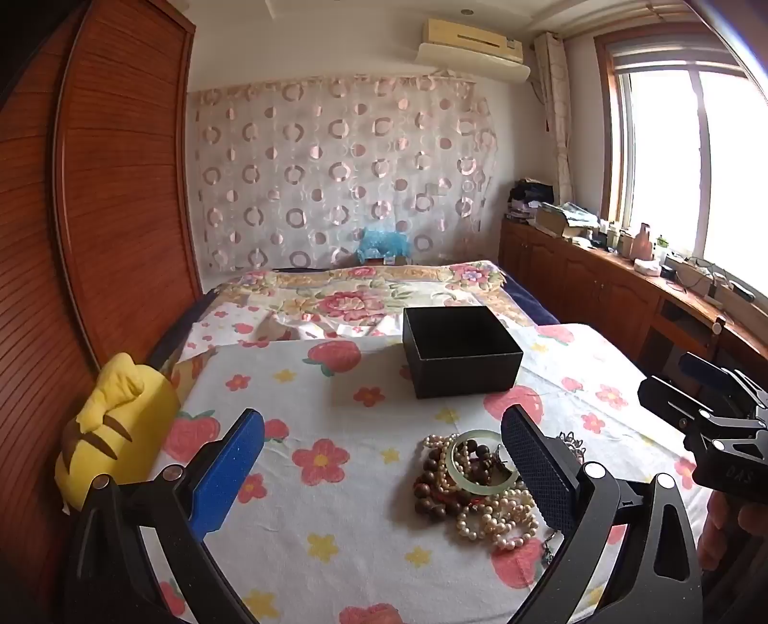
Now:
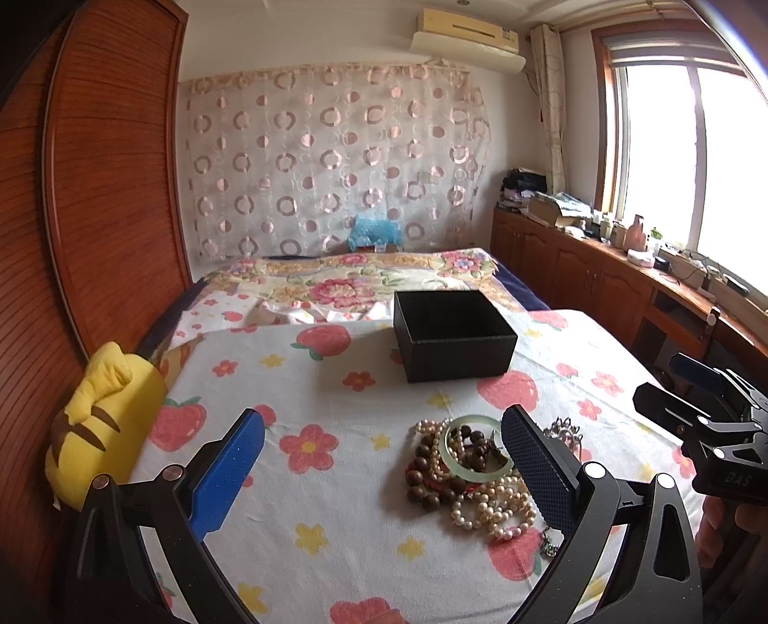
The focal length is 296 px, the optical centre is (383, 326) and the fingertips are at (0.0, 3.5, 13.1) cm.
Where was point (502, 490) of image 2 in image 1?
[506, 502]
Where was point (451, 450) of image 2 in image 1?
[457, 464]
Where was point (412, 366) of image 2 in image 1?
[421, 382]
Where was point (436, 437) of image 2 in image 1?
[443, 451]
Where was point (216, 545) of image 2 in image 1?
[227, 552]
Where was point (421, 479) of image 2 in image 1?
[429, 491]
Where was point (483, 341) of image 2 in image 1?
[490, 357]
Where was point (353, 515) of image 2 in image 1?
[362, 525]
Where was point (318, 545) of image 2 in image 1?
[329, 553]
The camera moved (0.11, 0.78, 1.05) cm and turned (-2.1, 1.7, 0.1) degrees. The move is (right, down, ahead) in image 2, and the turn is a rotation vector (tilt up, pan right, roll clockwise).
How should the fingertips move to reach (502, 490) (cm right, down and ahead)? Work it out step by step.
In image 1: (506, 502)
Lens distortion: too large to triangulate
Estimated depth ~ 19.9 cm
Right of the camera ~ 9.6 cm
Down from the camera ~ 13.2 cm
Offset = (right, down, depth) - fingertips = (9.6, 13.2, 19.9) - (0.0, 3.5, 13.1) = (9.6, 9.7, 6.8) cm
Would closing now pinch that exact spot? no
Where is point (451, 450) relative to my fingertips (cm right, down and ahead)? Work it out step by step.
In image 1: (457, 464)
Lens distortion: too large to triangulate
Estimated depth ~ 23.8 cm
Right of the camera ~ 5.9 cm
Down from the camera ~ 10.8 cm
Offset = (right, down, depth) - fingertips = (5.9, 10.8, 23.8) - (0.0, 3.5, 13.1) = (5.9, 7.3, 10.7) cm
Would closing now pinch that exact spot? no
